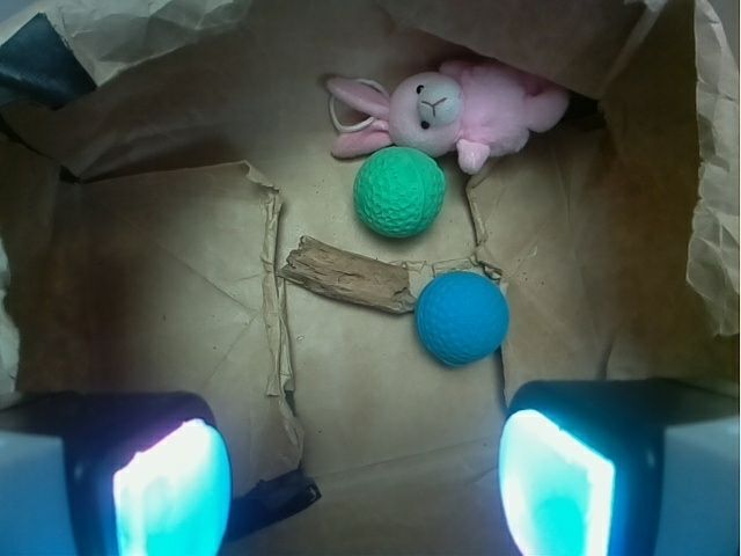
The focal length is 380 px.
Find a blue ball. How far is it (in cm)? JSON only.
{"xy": [461, 319], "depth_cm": 15.6}
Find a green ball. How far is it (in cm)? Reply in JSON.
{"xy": [400, 192], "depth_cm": 15.3}
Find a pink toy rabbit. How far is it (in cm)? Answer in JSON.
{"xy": [446, 107], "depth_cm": 15.5}
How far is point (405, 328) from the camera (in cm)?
18.4
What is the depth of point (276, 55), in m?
0.16
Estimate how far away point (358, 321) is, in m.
0.18
